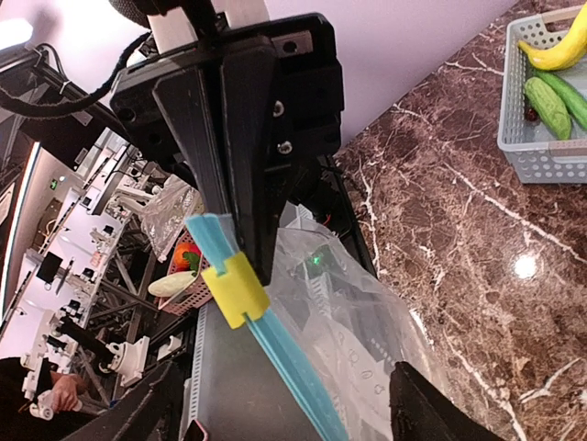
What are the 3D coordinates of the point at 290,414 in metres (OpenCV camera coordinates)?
(0.008, 0.287, 0.407)

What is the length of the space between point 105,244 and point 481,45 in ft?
13.061

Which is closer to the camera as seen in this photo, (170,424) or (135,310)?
(170,424)

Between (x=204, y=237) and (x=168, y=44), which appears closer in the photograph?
(x=204, y=237)

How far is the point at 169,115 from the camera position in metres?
0.099

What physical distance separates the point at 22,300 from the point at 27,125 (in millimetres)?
2905

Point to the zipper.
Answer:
[293, 377]

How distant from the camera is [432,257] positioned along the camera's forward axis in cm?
38.7

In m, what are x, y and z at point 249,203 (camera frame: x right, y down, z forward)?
(-0.010, -0.005, 0.090)

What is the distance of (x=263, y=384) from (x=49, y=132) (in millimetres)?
840

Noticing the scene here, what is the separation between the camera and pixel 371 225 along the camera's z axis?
1.670 ft

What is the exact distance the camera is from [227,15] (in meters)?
0.111

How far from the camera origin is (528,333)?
240 millimetres

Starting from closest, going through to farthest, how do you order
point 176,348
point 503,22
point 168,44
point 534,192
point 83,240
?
point 168,44
point 534,192
point 503,22
point 176,348
point 83,240

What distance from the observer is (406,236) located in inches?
17.33

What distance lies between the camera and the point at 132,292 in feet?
10.839

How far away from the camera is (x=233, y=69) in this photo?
100 mm

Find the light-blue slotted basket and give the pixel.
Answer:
[540, 137]

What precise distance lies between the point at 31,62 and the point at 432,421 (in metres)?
0.871

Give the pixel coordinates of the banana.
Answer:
[558,48]
